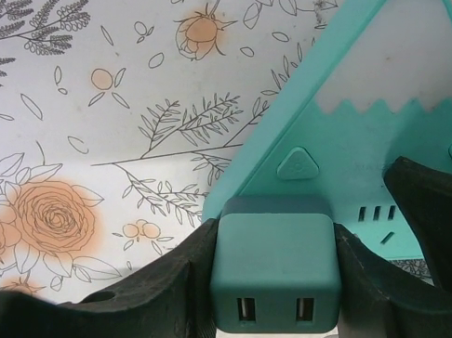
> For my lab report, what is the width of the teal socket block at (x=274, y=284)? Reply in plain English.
3.9 cm or so.
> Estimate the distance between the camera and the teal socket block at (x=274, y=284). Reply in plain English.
That's 10.8 cm.
